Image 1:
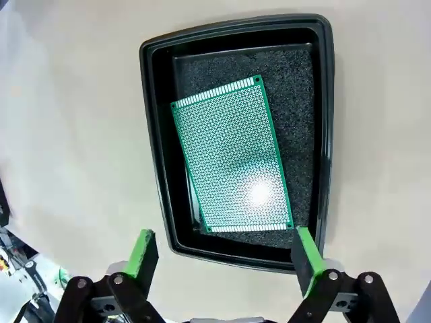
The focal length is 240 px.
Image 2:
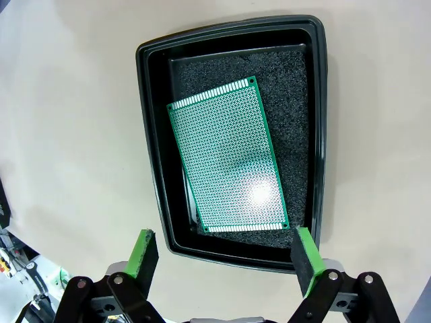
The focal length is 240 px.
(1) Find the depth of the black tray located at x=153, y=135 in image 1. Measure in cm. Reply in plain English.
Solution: 18.7 cm, roughly.
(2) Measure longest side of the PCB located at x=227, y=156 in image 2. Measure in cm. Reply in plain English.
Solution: 12.2 cm or so.
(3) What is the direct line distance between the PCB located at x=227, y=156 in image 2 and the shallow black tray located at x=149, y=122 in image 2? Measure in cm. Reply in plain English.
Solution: ~6.9 cm
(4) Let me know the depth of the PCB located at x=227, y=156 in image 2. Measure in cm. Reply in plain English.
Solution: Roughly 19.1 cm.
